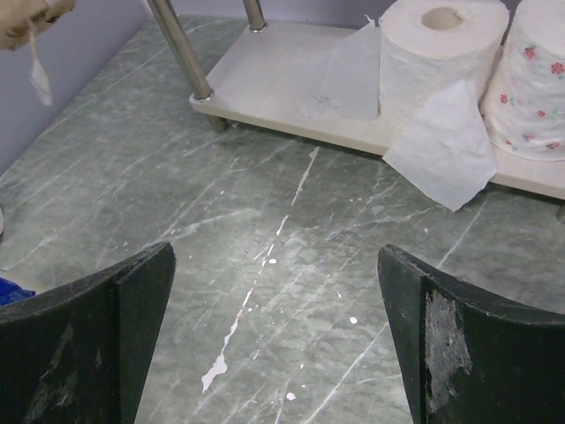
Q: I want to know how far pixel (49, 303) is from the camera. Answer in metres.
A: 0.08 m
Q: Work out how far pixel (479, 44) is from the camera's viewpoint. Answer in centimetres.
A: 29 cm
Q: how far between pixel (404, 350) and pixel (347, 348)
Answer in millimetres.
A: 241 mm
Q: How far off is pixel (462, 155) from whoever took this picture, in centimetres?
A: 34 cm
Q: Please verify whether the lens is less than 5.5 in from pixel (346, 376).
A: no
